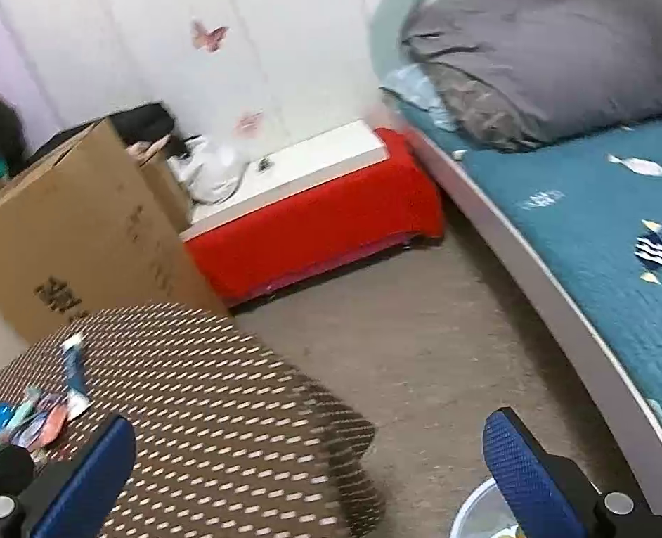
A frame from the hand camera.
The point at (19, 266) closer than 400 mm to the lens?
nope
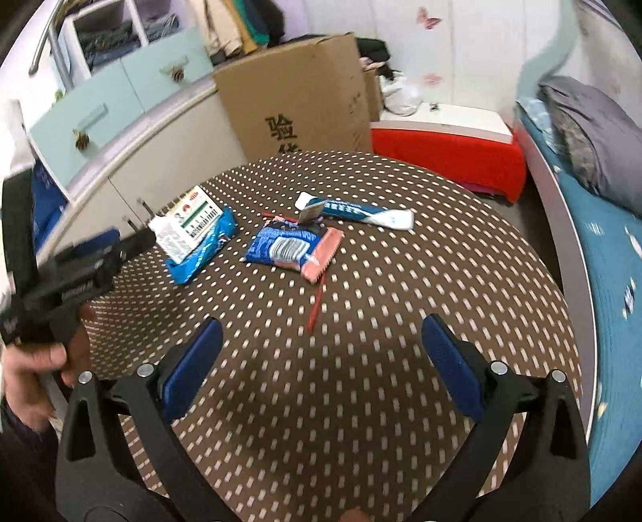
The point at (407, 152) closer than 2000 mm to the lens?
yep
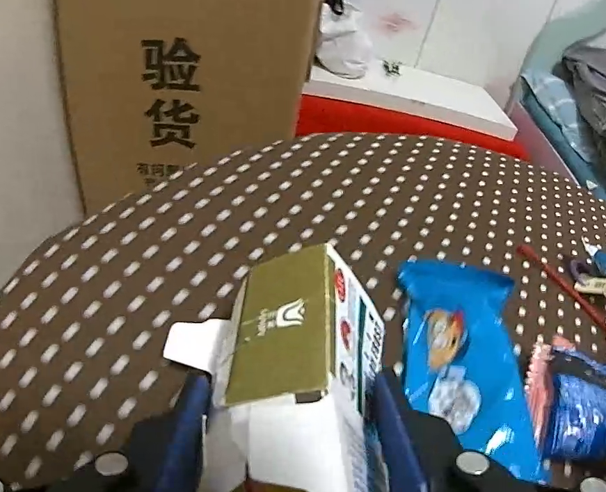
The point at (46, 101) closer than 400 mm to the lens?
nope
